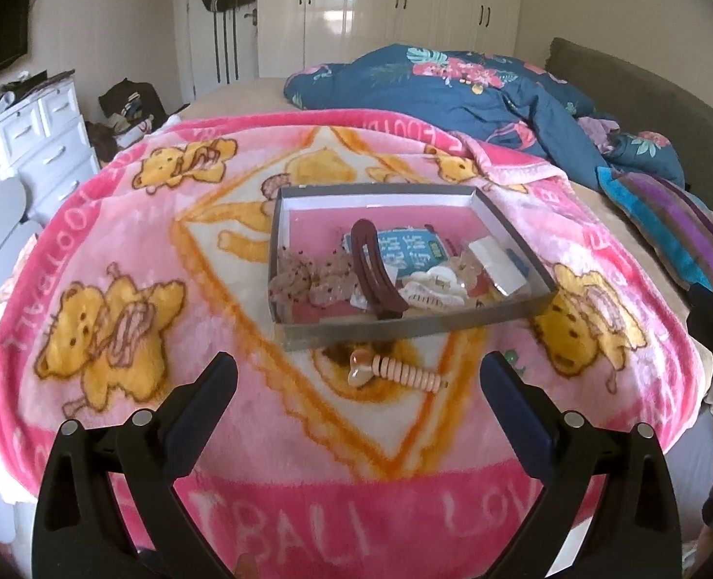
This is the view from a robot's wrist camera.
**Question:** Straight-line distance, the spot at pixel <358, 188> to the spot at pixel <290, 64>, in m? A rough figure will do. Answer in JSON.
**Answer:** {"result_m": 2.45}

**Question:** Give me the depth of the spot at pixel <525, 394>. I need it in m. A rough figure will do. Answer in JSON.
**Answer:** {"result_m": 0.08}

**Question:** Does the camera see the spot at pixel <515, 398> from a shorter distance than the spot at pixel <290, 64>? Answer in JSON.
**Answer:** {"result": true}

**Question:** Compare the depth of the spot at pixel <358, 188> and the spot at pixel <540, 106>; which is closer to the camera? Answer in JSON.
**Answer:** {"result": "spot at pixel <358, 188>"}

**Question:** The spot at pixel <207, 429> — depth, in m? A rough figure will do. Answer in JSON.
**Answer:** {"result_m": 0.08}

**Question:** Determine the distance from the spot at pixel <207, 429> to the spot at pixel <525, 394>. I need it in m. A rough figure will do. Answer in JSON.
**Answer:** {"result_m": 0.10}

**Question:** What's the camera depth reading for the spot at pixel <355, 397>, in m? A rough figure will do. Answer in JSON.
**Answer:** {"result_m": 0.23}

